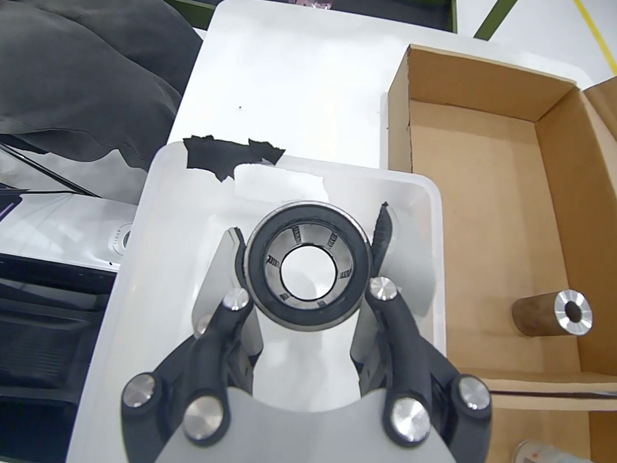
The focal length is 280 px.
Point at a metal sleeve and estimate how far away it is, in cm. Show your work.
Position in the image: (553, 312)
Edges: (551, 292), (552, 336)
Apparent size = √((552 - 551)² + (336 - 292)²) = 44 px
True size ≈ 3.8 cm
Depth = focal length · true size / apparent size = 280 · 3.8 / 44 = 24.2 cm
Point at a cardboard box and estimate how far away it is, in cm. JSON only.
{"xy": [478, 177], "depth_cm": 31.7}
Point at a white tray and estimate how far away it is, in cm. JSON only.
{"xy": [150, 213], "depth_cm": 16.9}
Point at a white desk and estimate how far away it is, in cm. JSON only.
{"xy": [283, 79], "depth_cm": 33.9}
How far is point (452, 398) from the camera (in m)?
0.07
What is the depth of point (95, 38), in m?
0.37
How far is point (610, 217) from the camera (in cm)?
25.2
